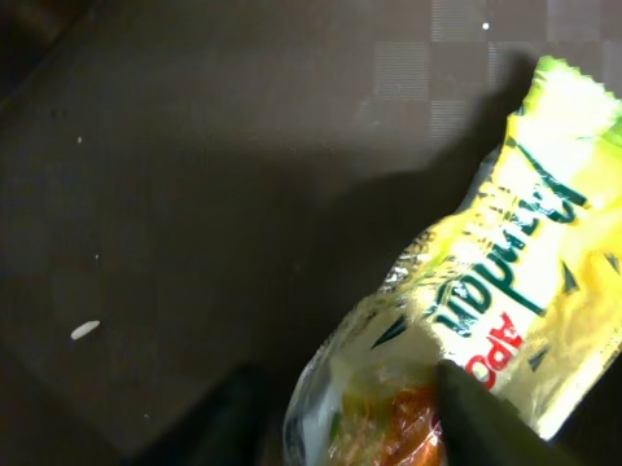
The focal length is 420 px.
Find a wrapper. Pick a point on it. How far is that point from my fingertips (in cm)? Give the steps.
Where the fingertips would meet: at (339, 382), depth ≈ 9.5 cm
Wrapper: at (524, 289), depth ≈ 7.9 cm
Forward = object depth - fingertip depth = 7.9 - 9.5 = -1.6 cm
Right of the fingertips ≈ 3.5 cm
Down from the fingertips ≈ -2.3 cm
Distance = √(forward² + right² + down²) = √((-1.6)² + 3.5² + (-2.3)²) = 4.5 cm
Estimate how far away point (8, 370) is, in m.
0.10
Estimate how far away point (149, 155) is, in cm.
9.6
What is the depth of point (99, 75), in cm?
9.4
